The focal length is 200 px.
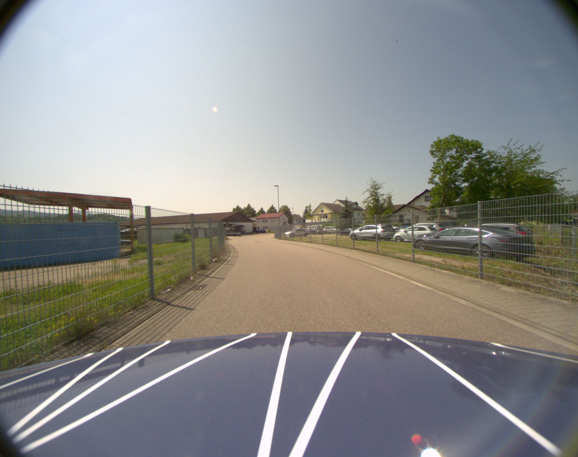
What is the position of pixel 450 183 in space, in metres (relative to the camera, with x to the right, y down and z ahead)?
(26.90, -7.86, 34.03)

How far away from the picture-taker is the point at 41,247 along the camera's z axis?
486 inches

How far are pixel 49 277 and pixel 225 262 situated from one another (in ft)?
25.0

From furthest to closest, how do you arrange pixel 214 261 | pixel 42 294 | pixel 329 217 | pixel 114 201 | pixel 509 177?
pixel 329 217, pixel 509 177, pixel 114 201, pixel 214 261, pixel 42 294

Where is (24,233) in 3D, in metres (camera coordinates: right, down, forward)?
(-15.63, 0.19, 11.95)

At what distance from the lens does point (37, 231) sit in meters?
12.2

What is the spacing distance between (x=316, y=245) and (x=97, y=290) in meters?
14.7

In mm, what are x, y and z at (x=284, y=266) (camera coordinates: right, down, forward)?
(-237, 1573, 8817)

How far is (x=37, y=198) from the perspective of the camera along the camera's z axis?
15019 millimetres

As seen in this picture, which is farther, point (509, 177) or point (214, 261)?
point (509, 177)

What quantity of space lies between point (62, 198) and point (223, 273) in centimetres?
1558

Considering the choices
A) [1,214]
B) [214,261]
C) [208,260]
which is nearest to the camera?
[1,214]

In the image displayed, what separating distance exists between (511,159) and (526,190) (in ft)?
16.9

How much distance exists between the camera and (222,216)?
56.7 metres

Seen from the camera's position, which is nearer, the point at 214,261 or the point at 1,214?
the point at 1,214

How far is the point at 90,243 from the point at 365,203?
45083mm

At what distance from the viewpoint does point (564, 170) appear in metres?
28.1

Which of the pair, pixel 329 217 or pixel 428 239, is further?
pixel 329 217

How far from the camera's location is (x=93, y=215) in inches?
127

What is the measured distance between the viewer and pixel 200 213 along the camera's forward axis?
65.6 m

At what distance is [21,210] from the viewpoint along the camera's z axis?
238 centimetres

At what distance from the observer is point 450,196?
1386 inches

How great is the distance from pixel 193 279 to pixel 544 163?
4665 cm
